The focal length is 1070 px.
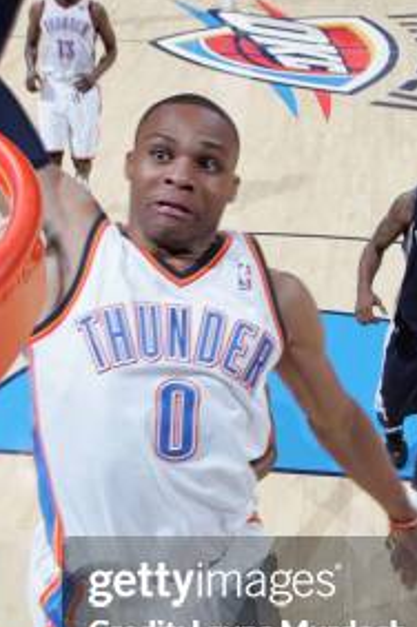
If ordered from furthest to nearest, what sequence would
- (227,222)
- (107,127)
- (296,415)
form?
(107,127), (227,222), (296,415)

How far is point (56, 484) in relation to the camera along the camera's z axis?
2068 millimetres

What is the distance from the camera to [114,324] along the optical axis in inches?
80.3

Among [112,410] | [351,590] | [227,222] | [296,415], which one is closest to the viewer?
[112,410]

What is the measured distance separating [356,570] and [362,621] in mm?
221

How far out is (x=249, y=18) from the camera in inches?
410

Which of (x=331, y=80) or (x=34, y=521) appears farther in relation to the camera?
(x=331, y=80)

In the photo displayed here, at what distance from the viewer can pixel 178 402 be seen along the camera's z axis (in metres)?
2.02

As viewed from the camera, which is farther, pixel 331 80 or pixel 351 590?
pixel 331 80

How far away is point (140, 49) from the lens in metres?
9.50

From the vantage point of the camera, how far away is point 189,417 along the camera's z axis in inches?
79.8

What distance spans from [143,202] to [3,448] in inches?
95.4

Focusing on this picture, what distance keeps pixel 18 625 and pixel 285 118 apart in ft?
17.6

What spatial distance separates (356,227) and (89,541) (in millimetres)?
4404

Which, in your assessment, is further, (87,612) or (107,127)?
(107,127)

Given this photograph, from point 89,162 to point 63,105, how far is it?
373 mm

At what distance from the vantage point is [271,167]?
7.10 meters

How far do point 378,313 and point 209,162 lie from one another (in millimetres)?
3163

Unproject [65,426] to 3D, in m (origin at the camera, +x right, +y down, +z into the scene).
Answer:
(-0.27, 0.21, 2.02)

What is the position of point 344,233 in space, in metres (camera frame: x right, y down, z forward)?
(0.77, -0.45, 6.13)

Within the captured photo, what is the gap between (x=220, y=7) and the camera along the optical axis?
1076 cm

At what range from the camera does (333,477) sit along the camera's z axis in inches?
166

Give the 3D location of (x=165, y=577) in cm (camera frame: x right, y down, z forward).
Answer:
(-9, 53, 212)
